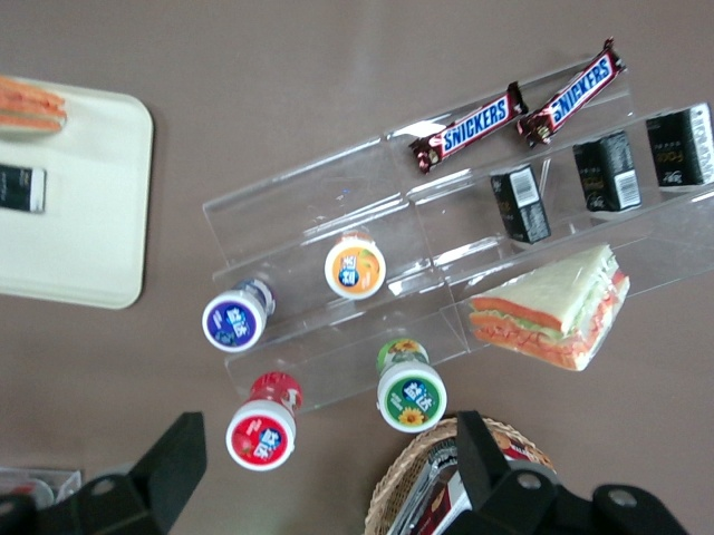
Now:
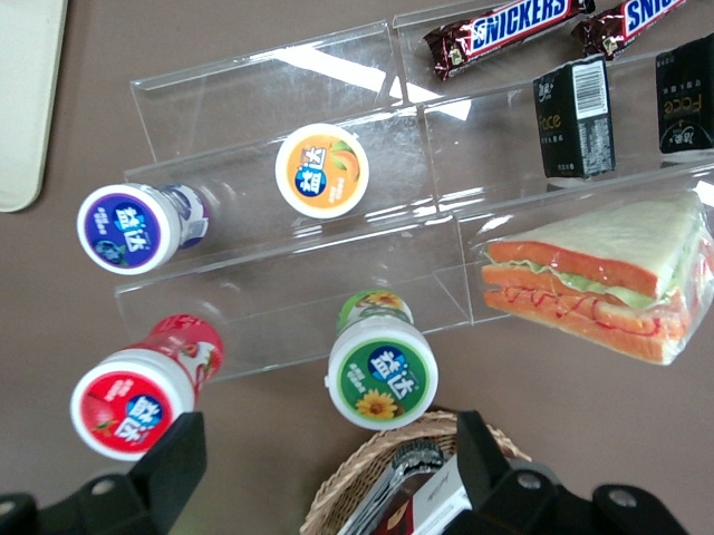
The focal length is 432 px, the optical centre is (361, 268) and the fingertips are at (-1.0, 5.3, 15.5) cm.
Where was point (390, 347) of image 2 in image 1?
[414, 380]
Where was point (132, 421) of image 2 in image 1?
[263, 445]
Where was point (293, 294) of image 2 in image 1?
[344, 347]
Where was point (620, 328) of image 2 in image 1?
[553, 351]
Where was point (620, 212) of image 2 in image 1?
[552, 270]
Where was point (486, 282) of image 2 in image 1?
[473, 324]
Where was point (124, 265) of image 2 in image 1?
[234, 345]
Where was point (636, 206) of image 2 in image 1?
[562, 264]
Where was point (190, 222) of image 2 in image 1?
[266, 307]
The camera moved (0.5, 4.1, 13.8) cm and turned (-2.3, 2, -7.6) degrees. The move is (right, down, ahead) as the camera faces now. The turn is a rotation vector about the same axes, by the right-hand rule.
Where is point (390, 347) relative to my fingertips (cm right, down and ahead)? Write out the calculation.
Same point in image 1: (414, 380)
Lens distortion: small, but there's too little parallax to triangulate reliably
Depth: about 20.9 cm
Right of the camera = (x - centre x) * depth / focal length = (390 - 361) * 20.9 / 432 = 1.4 cm
Down from the camera = (y - centre y) * depth / focal length = (347 - 268) * 20.9 / 432 = 3.8 cm
Offset = (right, down, depth) - fingertips = (1.4, 3.8, 20.9) - (-1.0, 5.3, 15.5) = (2.4, -1.5, 5.4) cm
If I closed now, would that point be between the fingertips? no
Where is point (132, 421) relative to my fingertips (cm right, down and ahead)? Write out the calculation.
Same point in image 1: (263, 445)
Lens distortion: small
Without the rotation = (263, 445) rotated by (2.3, -2, 7.6) degrees = (227, 411)
Disparity in x = 227 - 132 = 95 px
Pixels from centre = 227 - 361 = -134 px
Depth = (focal length * move right - pixels from centre * move ahead) / disparity = (432 * 0.5 - (-134) * 13.8) / 95 = (216 - (-1849.2)) / 95 = 2065.2 / 95 = 21.7 cm
Right of the camera: about -11.6 cm
Down from the camera: about 7.9 cm
Offset = (right, down, depth) - fingertips = (-11.6, 7.9, 21.7) - (-1.0, 5.3, 15.5) = (-10.6, 2.6, 6.2) cm
If I closed now, would that point be between the fingertips? no
